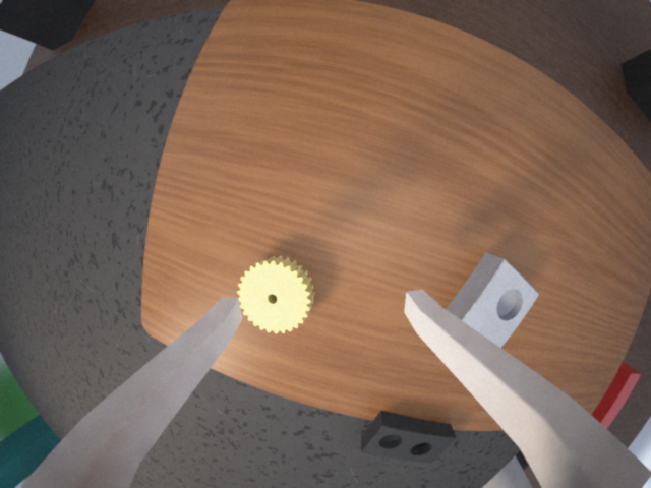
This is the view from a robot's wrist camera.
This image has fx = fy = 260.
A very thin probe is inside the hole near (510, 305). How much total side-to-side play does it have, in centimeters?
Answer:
2.0
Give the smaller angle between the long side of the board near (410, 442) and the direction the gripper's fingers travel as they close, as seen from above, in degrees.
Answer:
23
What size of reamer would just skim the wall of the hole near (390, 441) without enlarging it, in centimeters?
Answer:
1.8
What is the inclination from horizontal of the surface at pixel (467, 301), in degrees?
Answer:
90
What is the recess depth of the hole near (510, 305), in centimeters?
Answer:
0.8
